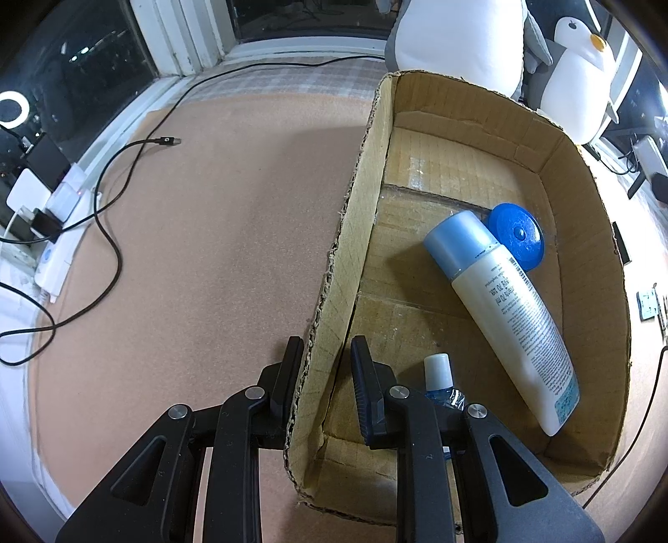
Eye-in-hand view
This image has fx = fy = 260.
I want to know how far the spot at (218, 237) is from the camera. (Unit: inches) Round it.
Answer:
It's about 7in away.
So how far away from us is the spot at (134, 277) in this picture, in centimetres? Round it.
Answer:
The camera is 16cm from the spot at (134, 277).
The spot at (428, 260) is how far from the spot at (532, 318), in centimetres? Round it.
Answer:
~7cm
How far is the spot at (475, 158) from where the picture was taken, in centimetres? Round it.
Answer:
Looks like 18cm.
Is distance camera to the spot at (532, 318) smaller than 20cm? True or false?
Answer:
True
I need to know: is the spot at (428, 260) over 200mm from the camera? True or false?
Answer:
False
